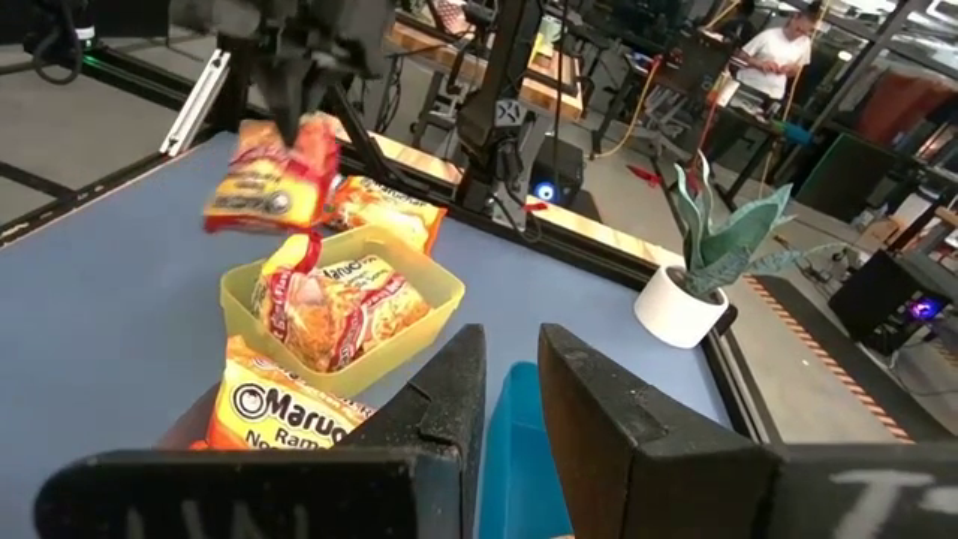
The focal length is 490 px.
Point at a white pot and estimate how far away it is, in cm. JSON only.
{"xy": [677, 316], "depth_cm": 62.2}
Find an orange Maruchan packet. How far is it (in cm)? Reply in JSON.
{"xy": [274, 413], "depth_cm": 25.9}
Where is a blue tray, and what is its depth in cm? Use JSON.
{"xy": [524, 514], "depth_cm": 37.4}
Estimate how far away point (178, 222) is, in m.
0.497
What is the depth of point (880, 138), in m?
3.934
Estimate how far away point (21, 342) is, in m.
0.341
